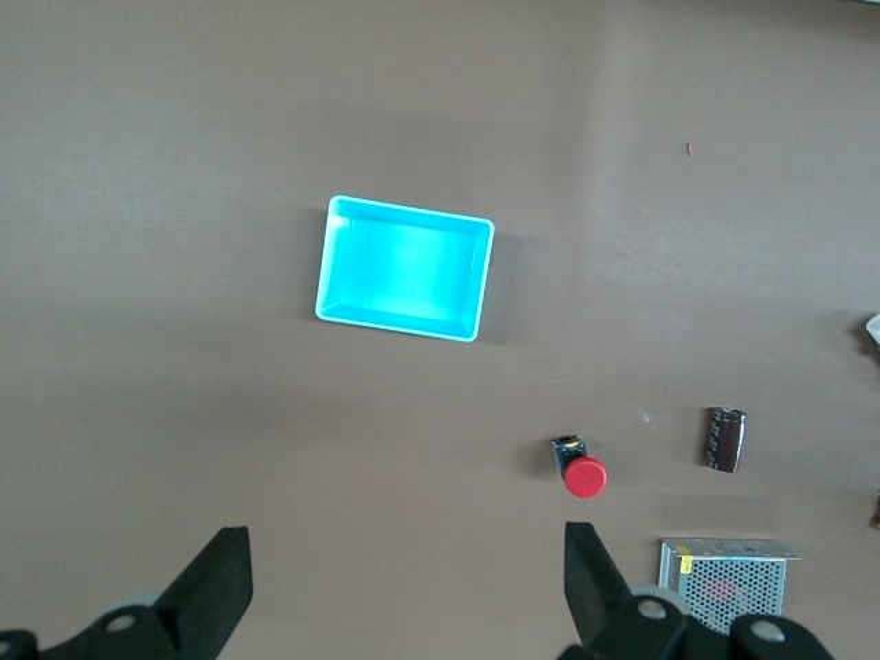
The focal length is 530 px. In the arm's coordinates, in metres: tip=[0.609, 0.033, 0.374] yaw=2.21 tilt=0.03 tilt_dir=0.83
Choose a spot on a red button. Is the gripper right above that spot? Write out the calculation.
Red button: at (585, 477)
Spot straight below the gripper: (432, 352)
Error right in the image: about 0.138 m
Error up in the image: about -0.108 m
Image right, in the arm's axes = (cos(yaw), sin(yaw)) = (cos(2.21), sin(2.21)) = (-0.597, 0.803)
Image up, in the arm's axes = (-sin(yaw), cos(yaw)) = (-0.803, -0.597)
Move = error right * image right + error up * image up = 0.138 * (-0.597, 0.803) + (-0.108) * (-0.803, -0.597) = (0.004, 0.175) m
New position = tip + move = (0.609, 0.033) + (0.004, 0.175) = (0.613, 0.208) m
Distance to move = sqrt(0.004^2 + 0.175^2) = 0.175 m
Lined up (within 0.02 m)? 0.175 >= 0.02, so no
